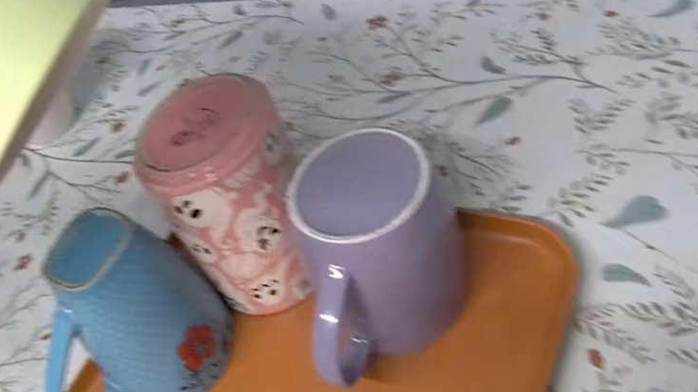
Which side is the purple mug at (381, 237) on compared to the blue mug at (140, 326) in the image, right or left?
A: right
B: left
A
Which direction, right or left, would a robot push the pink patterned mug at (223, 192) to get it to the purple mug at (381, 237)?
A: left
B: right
B
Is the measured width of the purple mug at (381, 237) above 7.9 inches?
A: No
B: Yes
A
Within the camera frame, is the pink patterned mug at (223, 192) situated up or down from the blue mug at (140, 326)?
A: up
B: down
A
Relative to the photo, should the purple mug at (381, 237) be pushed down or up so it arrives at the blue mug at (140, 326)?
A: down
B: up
A
